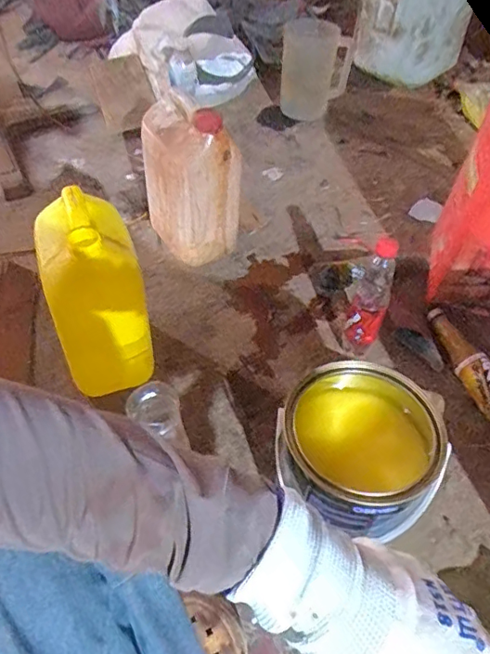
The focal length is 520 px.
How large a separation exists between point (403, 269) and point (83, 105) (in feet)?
3.044

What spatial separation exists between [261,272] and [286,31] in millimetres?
668

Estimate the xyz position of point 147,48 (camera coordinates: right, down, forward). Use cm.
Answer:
(-26.7, -75.9, 141.7)

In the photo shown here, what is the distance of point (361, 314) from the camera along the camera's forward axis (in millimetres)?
811

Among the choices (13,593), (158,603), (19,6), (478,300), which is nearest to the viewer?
(13,593)

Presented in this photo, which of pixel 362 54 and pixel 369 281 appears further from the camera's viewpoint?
pixel 362 54

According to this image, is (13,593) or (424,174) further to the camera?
(424,174)

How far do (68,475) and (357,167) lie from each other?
3.866 ft

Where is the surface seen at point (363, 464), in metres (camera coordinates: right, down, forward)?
(0.141, 0.164, 0.618)

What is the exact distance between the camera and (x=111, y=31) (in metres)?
1.660

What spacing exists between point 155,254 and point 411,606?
88.3 cm

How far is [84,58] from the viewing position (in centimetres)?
164.2

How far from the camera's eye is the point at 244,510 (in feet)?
0.736

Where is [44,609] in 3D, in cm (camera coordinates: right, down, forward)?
(-9.4, 13.2, 24.2)

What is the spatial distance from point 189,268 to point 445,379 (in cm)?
50.6

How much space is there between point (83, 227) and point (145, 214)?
20.16 inches

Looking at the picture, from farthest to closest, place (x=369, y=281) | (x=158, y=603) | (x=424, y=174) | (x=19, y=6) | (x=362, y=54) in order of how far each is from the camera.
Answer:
1. (x=19, y=6)
2. (x=362, y=54)
3. (x=424, y=174)
4. (x=369, y=281)
5. (x=158, y=603)

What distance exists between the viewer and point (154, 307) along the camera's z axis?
92.1cm

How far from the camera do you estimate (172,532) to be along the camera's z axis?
0.221 meters

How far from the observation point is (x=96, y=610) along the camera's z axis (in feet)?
0.843

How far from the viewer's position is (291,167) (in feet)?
4.086

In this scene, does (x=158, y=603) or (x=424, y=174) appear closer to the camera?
(x=158, y=603)

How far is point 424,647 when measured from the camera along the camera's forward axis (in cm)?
22.4
